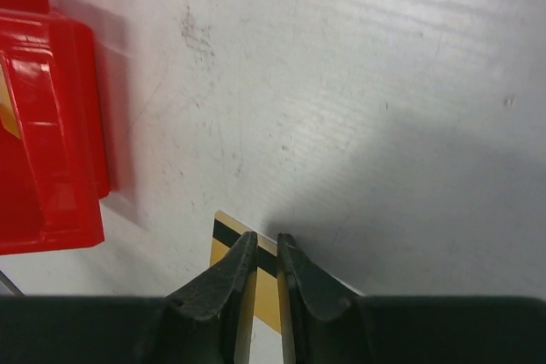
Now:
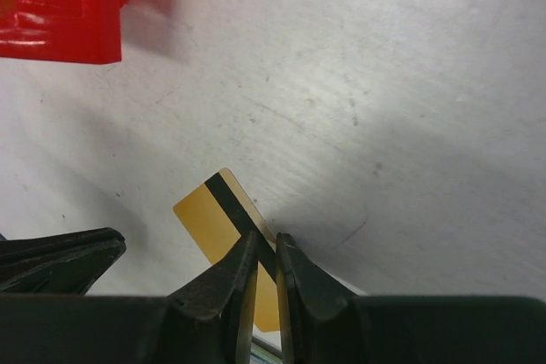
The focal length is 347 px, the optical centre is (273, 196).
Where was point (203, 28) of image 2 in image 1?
[152, 217]
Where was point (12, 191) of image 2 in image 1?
[39, 273]
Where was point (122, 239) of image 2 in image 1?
hidden
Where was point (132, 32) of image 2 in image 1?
[115, 207]
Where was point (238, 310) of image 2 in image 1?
on the gripper
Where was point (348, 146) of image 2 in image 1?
hidden
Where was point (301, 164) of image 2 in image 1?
hidden
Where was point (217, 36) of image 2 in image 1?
[160, 223]
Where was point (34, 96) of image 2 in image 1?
hidden
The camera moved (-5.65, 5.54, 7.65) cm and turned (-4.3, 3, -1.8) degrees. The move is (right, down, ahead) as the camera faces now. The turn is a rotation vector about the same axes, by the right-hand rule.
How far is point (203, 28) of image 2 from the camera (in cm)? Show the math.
In image 1: (152, 217)
Lens distortion: small
Without the rotation = (152, 217) rotated by (4.3, -3, 1.8) degrees = (131, 187)
Shift in y = 187 − 28 = 159 px
Pixels from centre = 187 − 196 = -9 px
Depth = (focal length × move down − pixels from centre × move ahead) ÷ shift = (347 × 5.54 − (-9) × 7.65) ÷ 159 = (1922.38 − (-68.85)) ÷ 159 = 1991.23 ÷ 159 = 12.5 cm
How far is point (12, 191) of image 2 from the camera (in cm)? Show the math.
In image 1: (39, 273)
Lens distortion: small
Without the rotation = (39, 273) rotated by (4.3, -3, 1.8) degrees = (13, 241)
Shift in y = 241 − 191 = 50 px
Pixels from centre = 241 − 196 = 45 px
Depth = (focal length × move down − pixels from centre × move ahead) ÷ shift = (347 × 5.54 − 45 × 7.65) ÷ 50 = (1922.38 − 344.25) ÷ 50 = 1578.13 ÷ 50 = 31.6 cm
